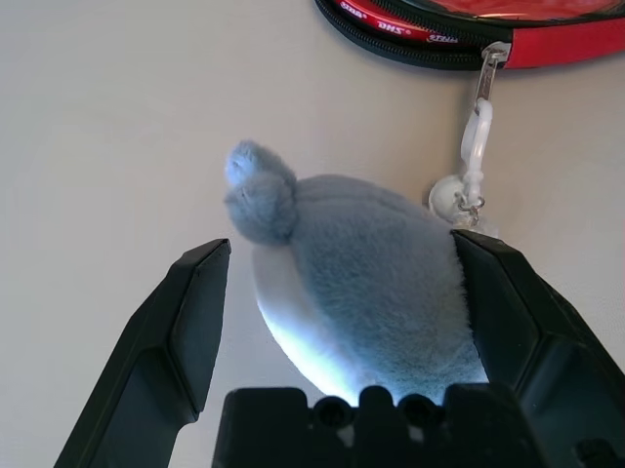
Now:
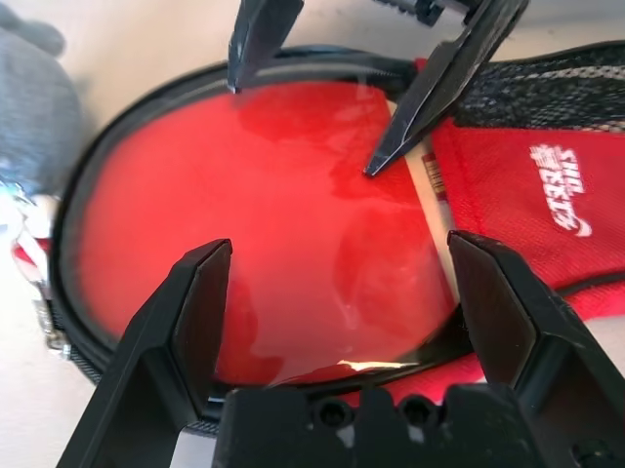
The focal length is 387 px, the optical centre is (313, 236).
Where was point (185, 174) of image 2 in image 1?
out of view
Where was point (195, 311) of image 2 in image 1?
on the gripper
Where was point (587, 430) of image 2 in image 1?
on the gripper
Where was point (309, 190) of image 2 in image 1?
out of view
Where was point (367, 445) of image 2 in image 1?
on the gripper
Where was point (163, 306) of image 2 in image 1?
on the gripper
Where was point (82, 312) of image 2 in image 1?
out of view
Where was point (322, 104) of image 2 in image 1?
out of view
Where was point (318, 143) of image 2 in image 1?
out of view
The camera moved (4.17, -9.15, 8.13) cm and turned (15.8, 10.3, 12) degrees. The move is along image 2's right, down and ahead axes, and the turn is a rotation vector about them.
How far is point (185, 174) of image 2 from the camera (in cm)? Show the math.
In image 1: out of view, so can't triangulate
Depth by eye ≈ 15.5 cm
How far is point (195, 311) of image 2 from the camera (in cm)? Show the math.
In image 1: it moves with the camera, so can't triangulate
Depth by eye ≈ 8.9 cm
